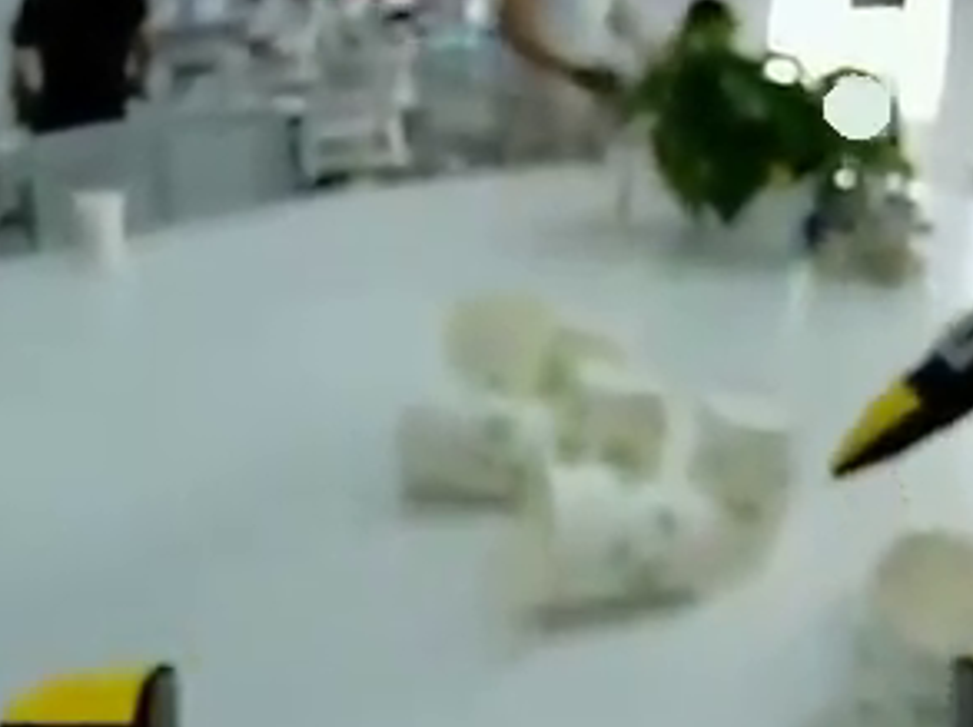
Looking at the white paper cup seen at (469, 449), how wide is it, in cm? That'd be about 8.6cm.
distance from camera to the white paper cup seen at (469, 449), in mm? Approximately 391mm.
